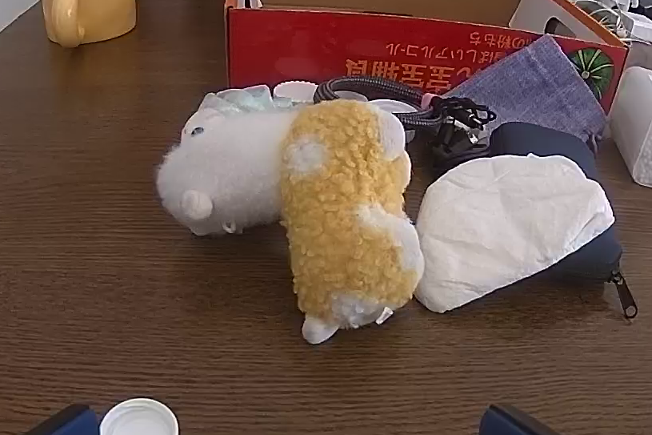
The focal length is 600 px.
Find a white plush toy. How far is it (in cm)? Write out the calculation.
Location: (220, 180)
Edge pixels: (226, 113), (227, 232)
Apparent size = sqrt((227 - 226)**2 + (232 - 113)**2) = 119 px
Real size ~ 5.7 cm
Depth = focal length * real size / apparent size = 600 * 5.7 / 119 = 28.7 cm
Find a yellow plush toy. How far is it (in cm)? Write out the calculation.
Location: (344, 162)
Edge pixels: (333, 100), (364, 324)
Apparent size = sqrt((364 - 333)**2 + (324 - 100)**2) = 226 px
Real size ~ 9.8 cm
Depth = focal length * real size / apparent size = 600 * 9.8 / 226 = 26.0 cm
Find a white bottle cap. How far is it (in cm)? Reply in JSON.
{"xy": [140, 429], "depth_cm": 21.5}
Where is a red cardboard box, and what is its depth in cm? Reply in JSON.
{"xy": [318, 18], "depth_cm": 40.3}
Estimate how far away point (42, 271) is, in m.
0.289
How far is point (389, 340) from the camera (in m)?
0.264
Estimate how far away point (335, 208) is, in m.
0.245
